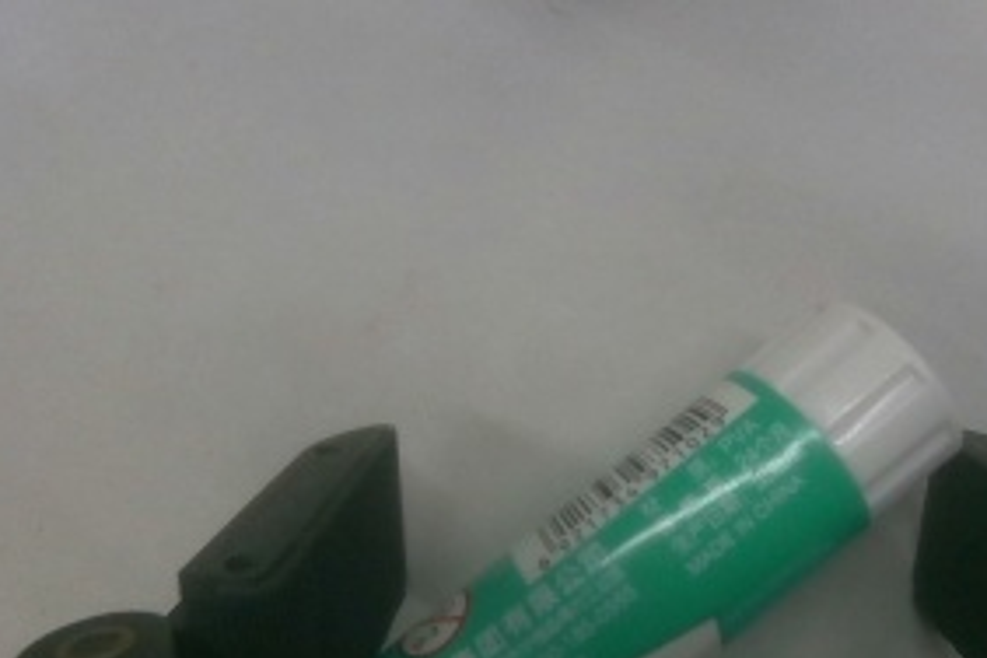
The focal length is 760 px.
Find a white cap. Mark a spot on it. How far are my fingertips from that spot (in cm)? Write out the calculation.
Where the fingertips would meet: at (650, 464), depth ≈ 11.2 cm
White cap: at (841, 365), depth ≈ 8.0 cm
Ahead = object depth − fingertip depth = 8.0 − 11.2 = -3.2 cm
Right of the fingertips ≈ 1.7 cm
Down from the fingertips ≈ -1.2 cm
Straight-line distance = √(ahead² + right² + down²) = √((-3.2)² + 1.7² + (-1.2)²) = 3.8 cm
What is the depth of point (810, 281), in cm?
11.2
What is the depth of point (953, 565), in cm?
8.2
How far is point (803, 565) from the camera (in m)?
0.075
